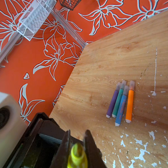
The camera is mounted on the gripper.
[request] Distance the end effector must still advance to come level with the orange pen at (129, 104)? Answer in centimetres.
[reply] Still 17.2 centimetres.
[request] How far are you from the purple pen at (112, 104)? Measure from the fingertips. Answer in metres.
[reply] Roughly 0.279 metres.
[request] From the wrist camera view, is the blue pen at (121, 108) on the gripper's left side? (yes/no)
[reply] No.
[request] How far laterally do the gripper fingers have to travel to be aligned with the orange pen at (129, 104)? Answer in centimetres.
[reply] Approximately 16.8 centimetres right.
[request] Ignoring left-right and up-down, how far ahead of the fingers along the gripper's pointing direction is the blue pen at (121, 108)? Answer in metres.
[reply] Close to 0.177 metres.
